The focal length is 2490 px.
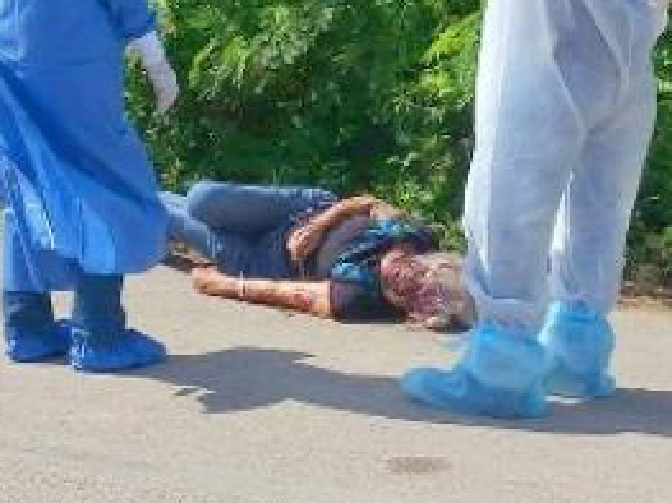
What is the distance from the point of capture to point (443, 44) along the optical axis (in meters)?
8.25

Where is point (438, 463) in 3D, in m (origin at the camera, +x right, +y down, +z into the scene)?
(0.25, 0.51, 6.06)

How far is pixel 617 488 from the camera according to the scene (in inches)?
230

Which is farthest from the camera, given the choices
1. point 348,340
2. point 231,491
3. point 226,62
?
point 226,62

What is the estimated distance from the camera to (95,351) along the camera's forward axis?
22.6 feet

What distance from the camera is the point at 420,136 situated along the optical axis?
861 cm

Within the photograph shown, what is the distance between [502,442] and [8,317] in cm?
160

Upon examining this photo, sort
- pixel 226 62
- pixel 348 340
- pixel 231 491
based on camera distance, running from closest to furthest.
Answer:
pixel 231 491
pixel 348 340
pixel 226 62

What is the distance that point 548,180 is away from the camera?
6.32m

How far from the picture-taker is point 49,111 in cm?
673

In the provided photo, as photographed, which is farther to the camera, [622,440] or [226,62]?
[226,62]

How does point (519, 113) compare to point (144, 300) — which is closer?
point (519, 113)

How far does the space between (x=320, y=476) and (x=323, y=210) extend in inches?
80.2

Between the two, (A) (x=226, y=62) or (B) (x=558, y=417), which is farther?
(A) (x=226, y=62)

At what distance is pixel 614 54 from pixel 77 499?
1.77 meters

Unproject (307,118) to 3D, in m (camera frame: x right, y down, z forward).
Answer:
(-0.10, -0.48, 8.96)

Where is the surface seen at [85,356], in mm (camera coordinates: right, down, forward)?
(-689, 288, 6911)

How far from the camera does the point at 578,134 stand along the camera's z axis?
632 centimetres

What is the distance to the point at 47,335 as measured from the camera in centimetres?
707

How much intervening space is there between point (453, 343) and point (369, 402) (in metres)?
0.72

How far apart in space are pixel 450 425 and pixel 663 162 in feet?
6.61

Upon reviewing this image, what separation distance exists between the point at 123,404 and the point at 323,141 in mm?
2500

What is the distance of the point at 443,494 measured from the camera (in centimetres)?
581
